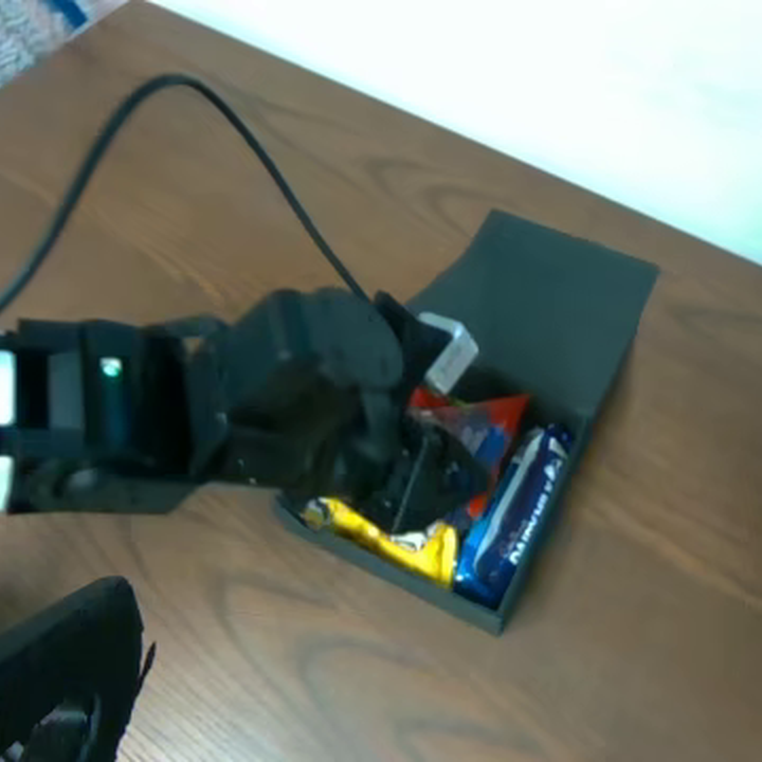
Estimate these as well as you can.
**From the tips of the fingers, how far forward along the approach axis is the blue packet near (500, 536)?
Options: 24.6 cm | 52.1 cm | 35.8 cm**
35.8 cm

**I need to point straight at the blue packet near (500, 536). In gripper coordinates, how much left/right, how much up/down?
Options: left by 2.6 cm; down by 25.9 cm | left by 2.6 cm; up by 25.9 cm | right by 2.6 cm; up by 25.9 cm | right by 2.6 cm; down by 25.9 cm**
right by 2.6 cm; down by 25.9 cm

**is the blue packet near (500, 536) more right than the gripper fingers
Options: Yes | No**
Yes

